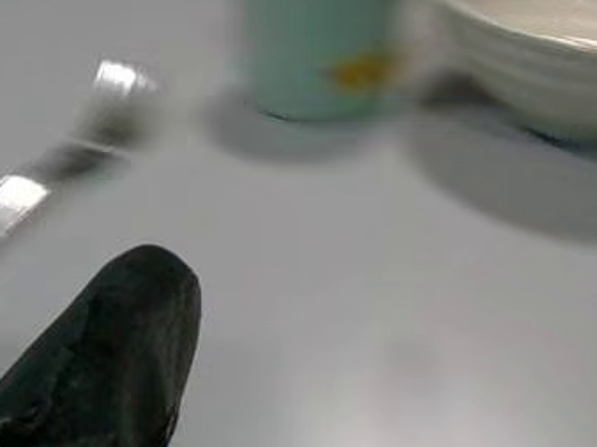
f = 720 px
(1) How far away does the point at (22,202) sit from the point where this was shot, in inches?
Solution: 11.5 inches.
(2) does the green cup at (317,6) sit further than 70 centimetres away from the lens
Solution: No.
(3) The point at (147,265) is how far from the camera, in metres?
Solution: 0.091 metres.
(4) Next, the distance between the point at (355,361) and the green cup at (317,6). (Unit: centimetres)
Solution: 15.5 centimetres.
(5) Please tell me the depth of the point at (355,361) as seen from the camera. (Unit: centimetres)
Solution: 22.5 centimetres.
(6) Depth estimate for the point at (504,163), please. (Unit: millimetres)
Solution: 311 millimetres.
